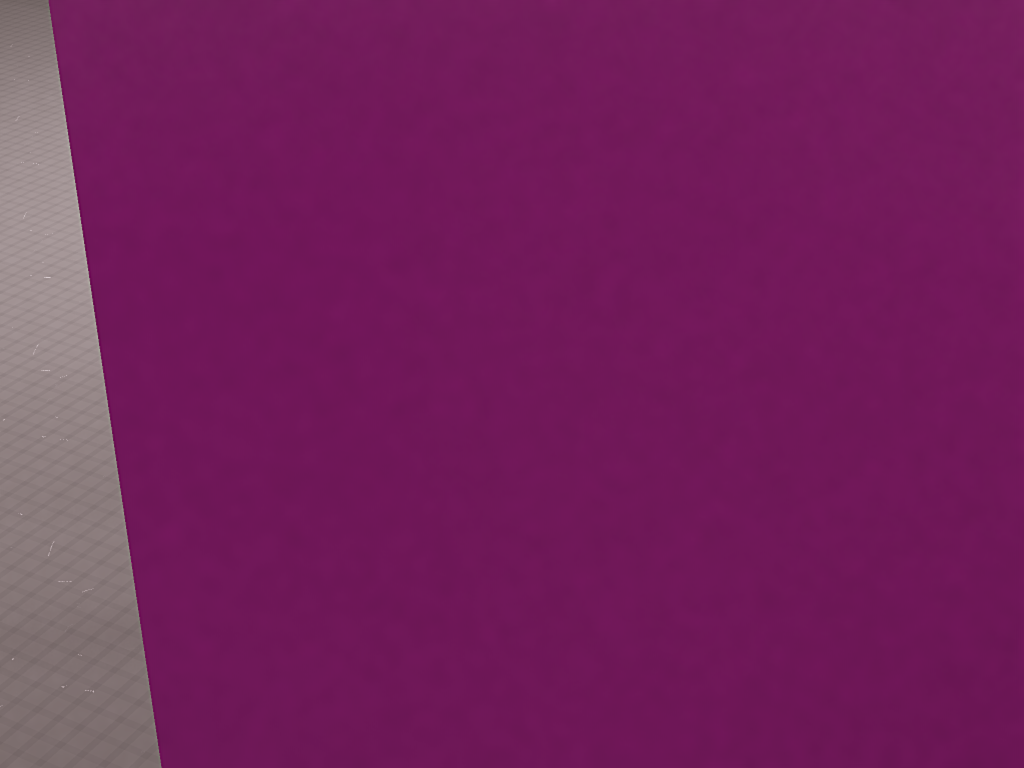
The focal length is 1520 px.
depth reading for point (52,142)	154 centimeters
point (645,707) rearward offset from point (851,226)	6 centimeters
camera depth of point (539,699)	32 centimeters
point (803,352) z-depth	26 centimeters
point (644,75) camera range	25 centimeters
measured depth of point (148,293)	30 centimeters
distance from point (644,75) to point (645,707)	13 centimeters
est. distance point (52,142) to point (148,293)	132 centimeters
